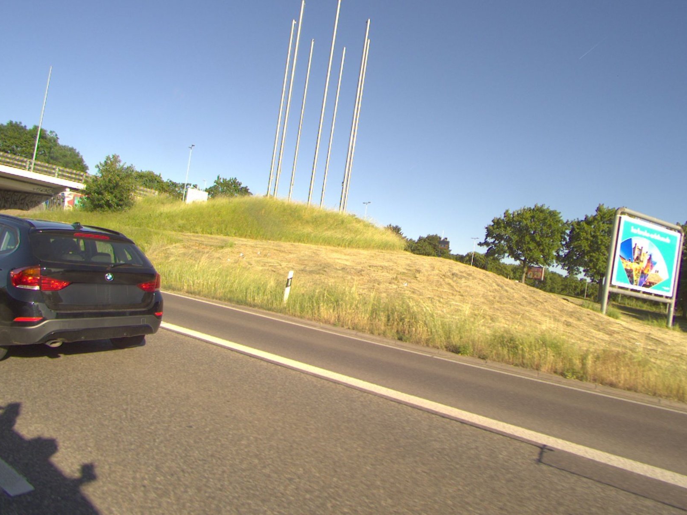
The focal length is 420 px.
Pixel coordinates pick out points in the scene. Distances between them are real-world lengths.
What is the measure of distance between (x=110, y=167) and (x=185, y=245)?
22.5 metres

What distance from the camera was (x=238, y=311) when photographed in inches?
438

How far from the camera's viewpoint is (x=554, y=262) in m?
63.8

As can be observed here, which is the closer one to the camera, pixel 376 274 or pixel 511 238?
pixel 376 274

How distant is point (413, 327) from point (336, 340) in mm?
2053

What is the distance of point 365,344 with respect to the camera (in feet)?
29.2

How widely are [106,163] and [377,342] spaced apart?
1549 inches

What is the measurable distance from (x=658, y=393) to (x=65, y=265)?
9.39 metres

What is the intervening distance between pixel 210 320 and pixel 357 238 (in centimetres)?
2459

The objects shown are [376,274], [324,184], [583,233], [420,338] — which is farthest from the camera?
[583,233]

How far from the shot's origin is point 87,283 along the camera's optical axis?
403cm

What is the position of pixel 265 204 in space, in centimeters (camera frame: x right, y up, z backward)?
(-635, 417, -3493)

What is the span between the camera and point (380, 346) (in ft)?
29.0

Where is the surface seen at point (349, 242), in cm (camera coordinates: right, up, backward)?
(47, 106, -3238)

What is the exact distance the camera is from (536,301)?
23.3 m

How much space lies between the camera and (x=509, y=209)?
66040 mm

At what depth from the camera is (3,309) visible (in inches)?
170

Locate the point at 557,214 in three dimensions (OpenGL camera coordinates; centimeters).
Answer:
(3192, 616, -6250)

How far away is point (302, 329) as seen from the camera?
968 cm

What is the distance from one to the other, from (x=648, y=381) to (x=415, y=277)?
14.4 metres

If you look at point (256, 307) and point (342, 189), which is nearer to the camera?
point (256, 307)

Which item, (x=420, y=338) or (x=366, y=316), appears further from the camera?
(x=366, y=316)

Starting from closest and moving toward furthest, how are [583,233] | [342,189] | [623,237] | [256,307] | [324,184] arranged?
[256,307] < [623,237] < [342,189] < [324,184] < [583,233]
